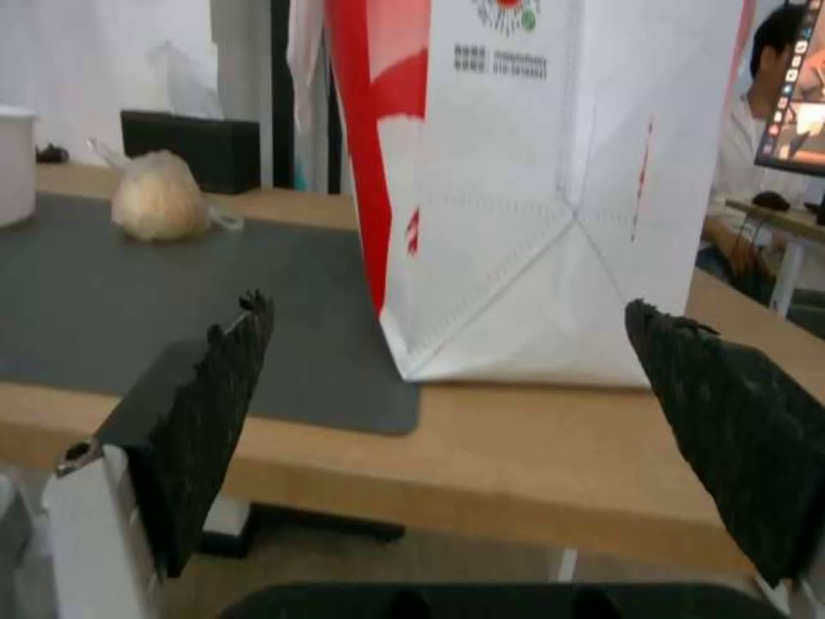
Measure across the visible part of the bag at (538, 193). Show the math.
Real size ≈ 22.0 cm
Edges: (357, 193), (708, 193)
Apparent size = 708 − 357 = 351 px
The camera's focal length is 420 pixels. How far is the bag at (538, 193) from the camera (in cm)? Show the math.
Distance from the camera = focal length × real size / apparent size = 420 × 22.0 / 351 = 26.3 cm
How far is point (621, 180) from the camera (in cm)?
24.8
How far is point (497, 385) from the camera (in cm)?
27.7
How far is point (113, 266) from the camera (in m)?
0.41
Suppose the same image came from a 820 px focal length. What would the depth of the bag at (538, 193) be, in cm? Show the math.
Distance from the camera = focal length × real size / apparent size = 820 × 22.0 / 351 = 51.4 cm
